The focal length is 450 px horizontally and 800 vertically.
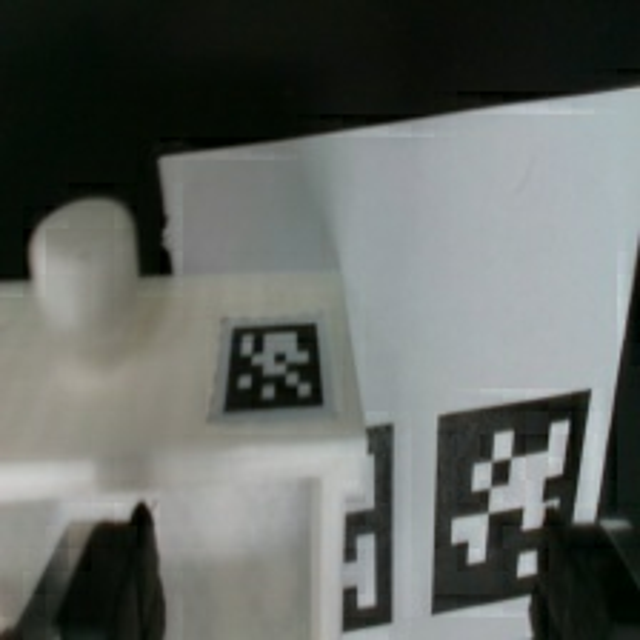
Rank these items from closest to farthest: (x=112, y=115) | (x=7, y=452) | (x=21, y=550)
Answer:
(x=7, y=452) < (x=112, y=115) < (x=21, y=550)

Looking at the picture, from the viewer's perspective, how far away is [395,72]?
11.4 cm

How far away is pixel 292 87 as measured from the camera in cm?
11.2

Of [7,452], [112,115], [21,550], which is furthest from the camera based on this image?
[21,550]

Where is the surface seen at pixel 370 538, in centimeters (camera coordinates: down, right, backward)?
(4.2, 1.5, -15.1)

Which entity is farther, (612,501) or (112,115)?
(612,501)

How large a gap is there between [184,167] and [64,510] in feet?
0.23

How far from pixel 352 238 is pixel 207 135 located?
4.1cm

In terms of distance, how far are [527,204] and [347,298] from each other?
0.05 meters

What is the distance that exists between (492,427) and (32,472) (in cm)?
12.3

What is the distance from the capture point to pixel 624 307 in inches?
5.42

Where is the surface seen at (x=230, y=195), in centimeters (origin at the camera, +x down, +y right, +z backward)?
(-1.7, -2.5, -11.7)

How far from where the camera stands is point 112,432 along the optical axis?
86 millimetres

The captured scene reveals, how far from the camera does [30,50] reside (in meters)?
0.10

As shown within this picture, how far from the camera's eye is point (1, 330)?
4.18 inches

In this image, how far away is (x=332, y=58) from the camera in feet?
0.36

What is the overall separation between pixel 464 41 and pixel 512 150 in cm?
2.2

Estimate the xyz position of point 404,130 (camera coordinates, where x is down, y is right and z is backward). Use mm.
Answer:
(-27, 21, -117)

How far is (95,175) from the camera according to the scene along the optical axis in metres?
0.11

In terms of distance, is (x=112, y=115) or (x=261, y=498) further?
(x=261, y=498)

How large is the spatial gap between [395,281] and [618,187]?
0.211 feet

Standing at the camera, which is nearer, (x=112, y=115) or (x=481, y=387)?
(x=112, y=115)

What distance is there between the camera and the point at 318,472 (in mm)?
86
